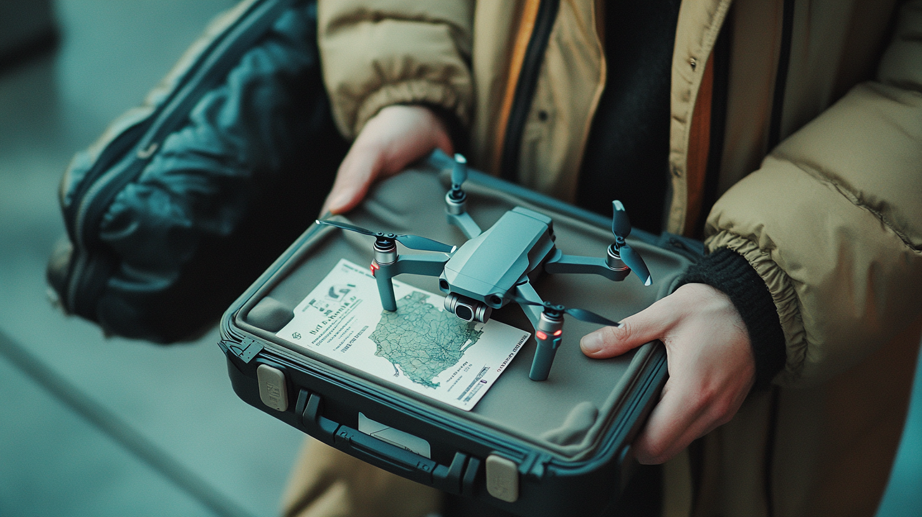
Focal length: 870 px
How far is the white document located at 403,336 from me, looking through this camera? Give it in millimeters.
612
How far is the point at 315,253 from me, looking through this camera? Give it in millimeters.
673
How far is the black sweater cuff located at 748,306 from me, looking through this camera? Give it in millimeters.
608
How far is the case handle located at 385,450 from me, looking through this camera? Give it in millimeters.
591
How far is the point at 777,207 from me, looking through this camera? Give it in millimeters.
617
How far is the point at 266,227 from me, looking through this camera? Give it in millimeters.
844
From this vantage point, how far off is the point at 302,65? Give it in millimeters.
869
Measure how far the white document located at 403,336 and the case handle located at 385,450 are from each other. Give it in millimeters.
79
